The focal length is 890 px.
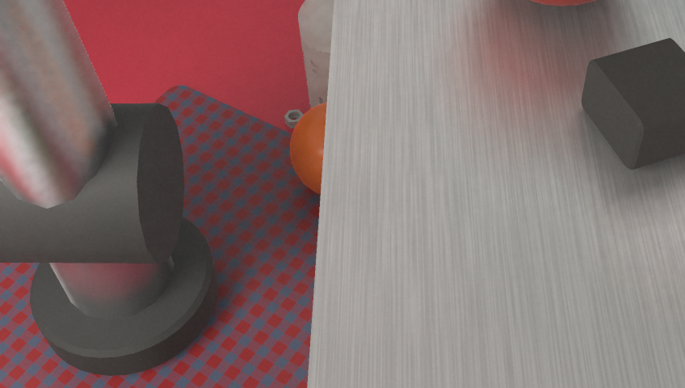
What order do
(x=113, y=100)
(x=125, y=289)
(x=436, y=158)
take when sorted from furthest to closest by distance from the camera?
(x=113, y=100), (x=125, y=289), (x=436, y=158)

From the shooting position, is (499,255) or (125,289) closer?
(499,255)

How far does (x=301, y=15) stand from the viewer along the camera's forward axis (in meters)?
0.753

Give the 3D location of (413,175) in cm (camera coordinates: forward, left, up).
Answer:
(34.7, -2.8, 0.7)

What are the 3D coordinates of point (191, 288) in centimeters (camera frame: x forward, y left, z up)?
(67.9, 11.6, -7.3)

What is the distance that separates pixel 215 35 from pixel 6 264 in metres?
0.324

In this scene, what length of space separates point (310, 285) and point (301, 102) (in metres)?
0.214

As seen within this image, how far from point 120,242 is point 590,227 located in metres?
0.337

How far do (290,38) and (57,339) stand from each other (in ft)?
1.326

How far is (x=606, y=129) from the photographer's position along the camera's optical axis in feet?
1.138

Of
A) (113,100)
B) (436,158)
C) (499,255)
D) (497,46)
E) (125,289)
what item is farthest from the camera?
(113,100)

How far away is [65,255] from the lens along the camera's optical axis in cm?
58.4

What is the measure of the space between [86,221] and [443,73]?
27.9 centimetres

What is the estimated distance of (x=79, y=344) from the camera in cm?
65.4

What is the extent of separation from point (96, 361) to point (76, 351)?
0.017 m

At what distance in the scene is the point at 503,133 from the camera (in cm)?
35.7

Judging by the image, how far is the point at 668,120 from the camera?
32.2 centimetres

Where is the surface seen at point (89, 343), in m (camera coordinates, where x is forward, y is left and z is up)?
(0.654, 0.187, -0.110)

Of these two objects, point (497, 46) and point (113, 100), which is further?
point (113, 100)

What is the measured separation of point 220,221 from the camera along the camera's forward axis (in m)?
0.764

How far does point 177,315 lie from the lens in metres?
0.664

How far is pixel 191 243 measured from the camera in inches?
27.82
